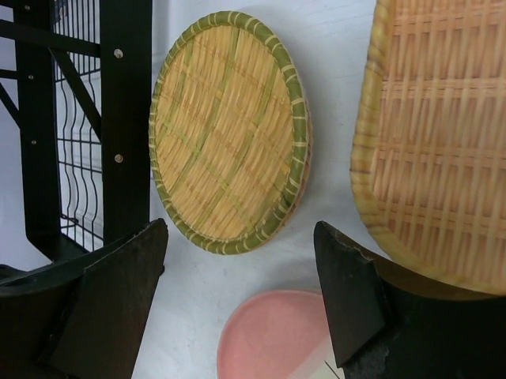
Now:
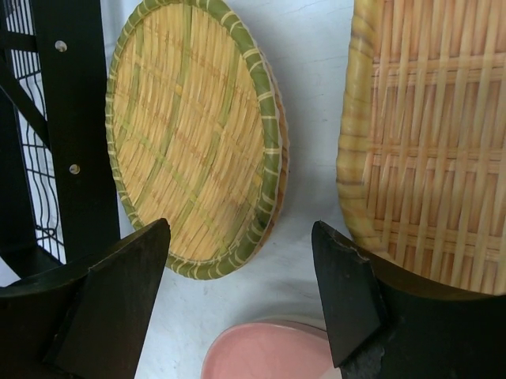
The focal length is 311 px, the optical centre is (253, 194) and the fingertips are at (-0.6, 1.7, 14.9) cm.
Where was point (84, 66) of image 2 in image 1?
[134, 71]
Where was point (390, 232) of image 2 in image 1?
[390, 211]
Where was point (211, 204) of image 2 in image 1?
[241, 191]
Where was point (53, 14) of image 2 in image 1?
[115, 27]
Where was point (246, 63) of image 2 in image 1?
[283, 75]
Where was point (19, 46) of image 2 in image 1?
[85, 52]
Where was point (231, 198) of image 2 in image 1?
[259, 185]
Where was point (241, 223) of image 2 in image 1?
[268, 205]
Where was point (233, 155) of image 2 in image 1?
[264, 149]
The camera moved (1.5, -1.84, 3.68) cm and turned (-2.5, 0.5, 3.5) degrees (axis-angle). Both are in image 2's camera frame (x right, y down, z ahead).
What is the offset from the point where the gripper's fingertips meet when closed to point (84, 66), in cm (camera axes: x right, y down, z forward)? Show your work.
In image 1: (134, 71)
Lens distortion: small
With the camera's turn undone = (134, 71) rotated by (2.5, -0.5, -3.5) degrees = (121, 62)
Shift in x = 121 - 84 = 37 px
Pixels from centre = 121 - 253 = -132 px
Depth = (focal length * move right - pixels from centre * move ahead) / shift = (311 * 1.5 - (-132) * 3.68) / 37 = (466.5 - (-485.76)) / 37 = 952.26 / 37 = 25.7 cm
Right of the camera ≈ -14.2 cm
Down from the camera ≈ -10.7 cm
From the fingertips = (right, down, depth) - fingertips = (-14.2, -10.7, 25.7) - (-0.6, 1.7, 14.9) = (-13.6, -12.4, 10.8) cm
Between the fingers? no
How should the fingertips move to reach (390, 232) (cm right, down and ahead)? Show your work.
In image 1: (390, 211)
Lens distortion: small
With the camera's turn undone = (390, 211) rotated by (2.5, -0.5, -3.5) degrees = (387, 189)
Shift in y = 189 - 232 = -43 px
Pixels from centre = 189 - 194 = -5 px
Depth = (focal length * move down - pixels from centre * move ahead) / shift = (311 * (-1.84) - (-5) * 3.68) / (-43) = (-572.24 - (-18.4)) / (-43) = -553.84 / (-43) = 12.9 cm
Right of the camera = (x - centre x) * depth / focal length = (390 - 253) * 12.9 / 311 = 5.7 cm
Down from the camera = (y - centre y) * depth / focal length = (232 - 194) * 12.9 / 311 = 1.6 cm
From the fingertips = (right, down, depth) - fingertips = (5.7, 1.6, 12.9) - (-0.6, 1.7, 14.9) = (6.3, -0.1, -2.0) cm
Between the fingers? no
